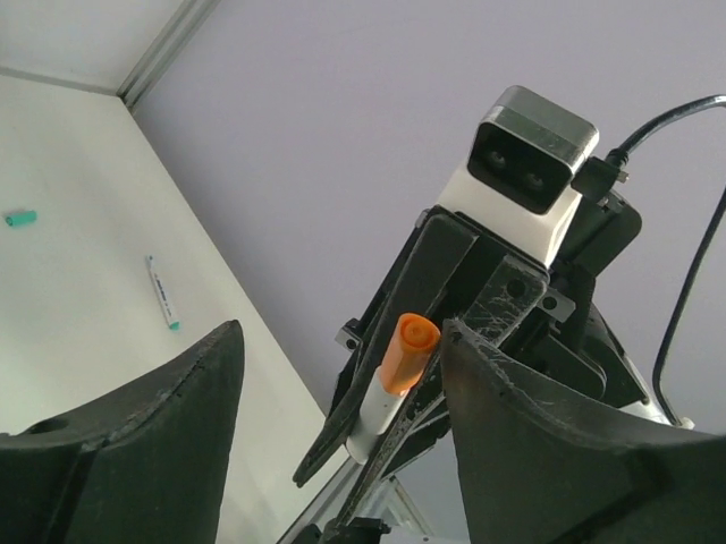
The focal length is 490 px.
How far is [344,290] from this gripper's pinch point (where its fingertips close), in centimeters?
62.7

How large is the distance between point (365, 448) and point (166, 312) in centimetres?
50.2

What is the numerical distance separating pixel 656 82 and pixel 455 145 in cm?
24.3

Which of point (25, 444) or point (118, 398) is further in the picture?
point (118, 398)

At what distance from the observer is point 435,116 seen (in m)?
0.680

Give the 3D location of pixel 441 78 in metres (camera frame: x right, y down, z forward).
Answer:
(0.107, -0.264, 0.668)

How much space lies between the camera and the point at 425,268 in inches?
8.29

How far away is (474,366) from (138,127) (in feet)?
2.998

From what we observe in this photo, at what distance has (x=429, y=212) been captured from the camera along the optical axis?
0.714 feet

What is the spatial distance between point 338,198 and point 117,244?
0.321 meters

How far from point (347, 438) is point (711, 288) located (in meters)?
0.584

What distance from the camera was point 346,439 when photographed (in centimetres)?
19.2

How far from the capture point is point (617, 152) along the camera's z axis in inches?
7.83

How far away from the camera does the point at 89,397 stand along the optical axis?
18.95 inches

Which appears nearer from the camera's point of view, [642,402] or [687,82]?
[642,402]

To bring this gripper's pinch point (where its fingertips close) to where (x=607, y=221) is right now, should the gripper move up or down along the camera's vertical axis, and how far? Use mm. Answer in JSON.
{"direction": "up", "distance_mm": 46}

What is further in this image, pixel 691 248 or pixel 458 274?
pixel 691 248

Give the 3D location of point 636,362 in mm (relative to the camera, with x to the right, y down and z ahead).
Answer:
(352, 116, 635)

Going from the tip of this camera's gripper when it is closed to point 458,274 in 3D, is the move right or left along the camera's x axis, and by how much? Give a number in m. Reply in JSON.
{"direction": "right", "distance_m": 0.048}

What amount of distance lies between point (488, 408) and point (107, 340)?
536 millimetres

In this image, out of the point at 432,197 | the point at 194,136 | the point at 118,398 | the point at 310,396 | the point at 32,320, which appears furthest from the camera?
the point at 194,136

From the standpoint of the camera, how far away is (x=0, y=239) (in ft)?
1.644

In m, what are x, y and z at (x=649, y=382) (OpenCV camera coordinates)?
(0.365, 0.141, 0.630)

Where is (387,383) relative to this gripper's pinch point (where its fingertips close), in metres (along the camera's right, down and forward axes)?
(0.014, 0.016, 0.002)

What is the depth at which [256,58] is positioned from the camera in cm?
76.5

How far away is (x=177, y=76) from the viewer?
82.6 centimetres

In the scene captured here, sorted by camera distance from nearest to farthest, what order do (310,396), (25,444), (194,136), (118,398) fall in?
(25,444), (118,398), (310,396), (194,136)
